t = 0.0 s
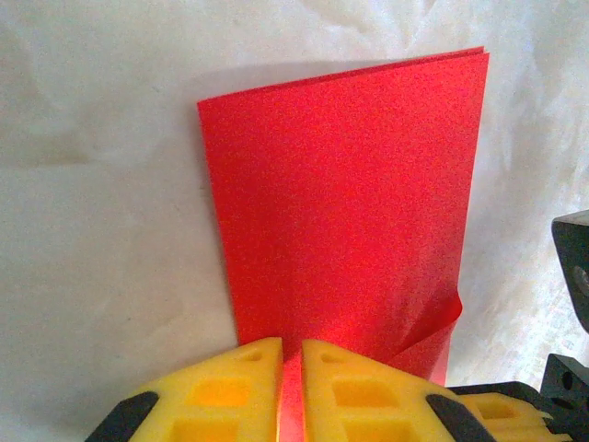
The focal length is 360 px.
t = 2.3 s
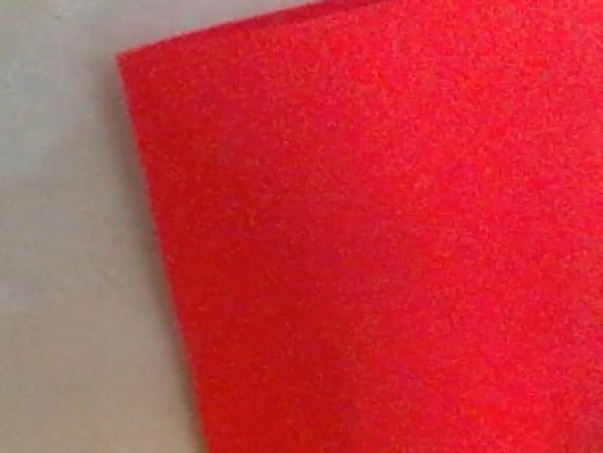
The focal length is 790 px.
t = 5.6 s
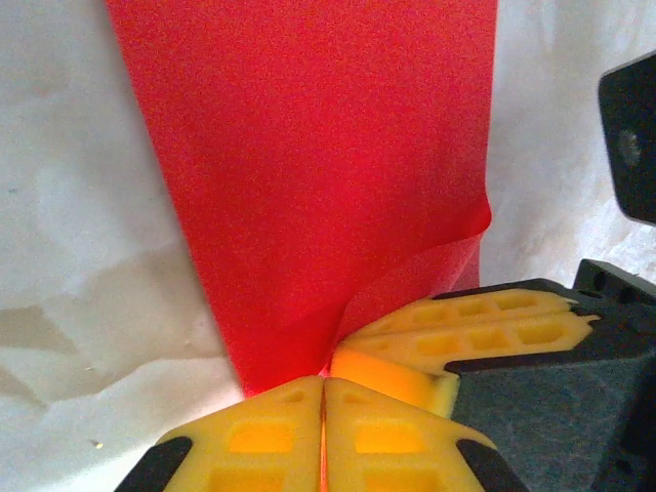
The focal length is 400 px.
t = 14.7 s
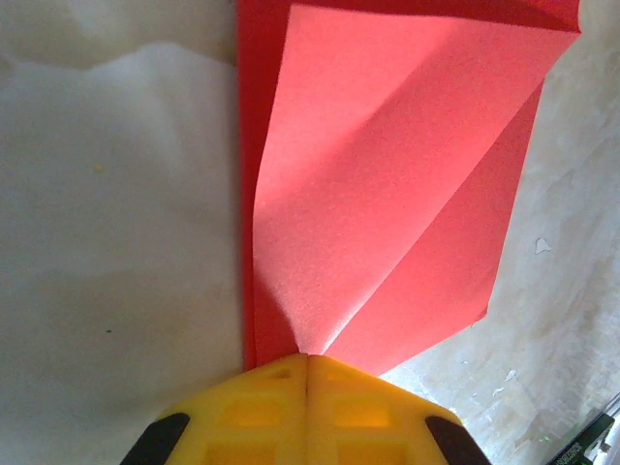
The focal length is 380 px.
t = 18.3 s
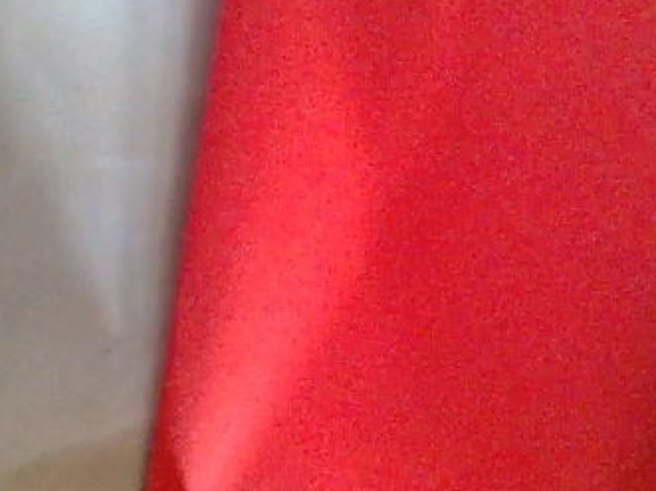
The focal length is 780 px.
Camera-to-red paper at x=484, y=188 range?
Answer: Close to 10.1 centimeters.
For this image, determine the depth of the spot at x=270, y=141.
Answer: The depth is 8.1 centimeters.
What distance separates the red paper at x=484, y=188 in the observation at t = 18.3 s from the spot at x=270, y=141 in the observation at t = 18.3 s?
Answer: Around 3.2 centimeters, point to point.
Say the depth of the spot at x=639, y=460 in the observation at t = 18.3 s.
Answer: Roughly 13.5 centimeters.
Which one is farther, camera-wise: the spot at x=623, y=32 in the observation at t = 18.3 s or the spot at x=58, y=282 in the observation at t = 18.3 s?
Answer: I'd go with the spot at x=623, y=32 in the observation at t = 18.3 s.
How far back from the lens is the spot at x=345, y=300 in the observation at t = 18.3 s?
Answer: The depth is 9.1 centimeters.
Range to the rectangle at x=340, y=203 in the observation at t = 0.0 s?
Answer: I'd say 9.0 centimeters.
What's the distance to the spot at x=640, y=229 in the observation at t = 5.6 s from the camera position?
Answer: I'd say 27.9 centimeters.
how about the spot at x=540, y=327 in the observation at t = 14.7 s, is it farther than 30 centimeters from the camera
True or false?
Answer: False.
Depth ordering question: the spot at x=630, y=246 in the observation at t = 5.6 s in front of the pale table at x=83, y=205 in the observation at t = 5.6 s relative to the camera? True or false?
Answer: False.
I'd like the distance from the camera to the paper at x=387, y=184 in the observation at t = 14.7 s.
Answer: Around 8.4 centimeters.
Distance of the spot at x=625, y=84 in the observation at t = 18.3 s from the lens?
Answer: Its depth is about 11.2 centimeters.
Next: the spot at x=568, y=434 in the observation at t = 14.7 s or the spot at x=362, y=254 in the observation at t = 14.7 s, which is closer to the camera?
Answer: The spot at x=362, y=254 in the observation at t = 14.7 s is closer.
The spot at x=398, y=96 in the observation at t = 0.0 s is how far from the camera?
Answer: 9.0 centimeters or so.
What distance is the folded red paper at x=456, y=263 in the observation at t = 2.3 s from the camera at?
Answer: It's roughly 8.9 centimeters from the lens.
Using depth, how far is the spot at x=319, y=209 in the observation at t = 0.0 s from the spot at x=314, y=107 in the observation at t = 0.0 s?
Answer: I get 2.4 centimeters.
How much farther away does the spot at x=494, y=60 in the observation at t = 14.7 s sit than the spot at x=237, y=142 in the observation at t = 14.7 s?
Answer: It's 2.3 centimeters deeper.
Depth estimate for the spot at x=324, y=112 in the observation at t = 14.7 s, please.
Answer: 6.8 centimeters, roughly.
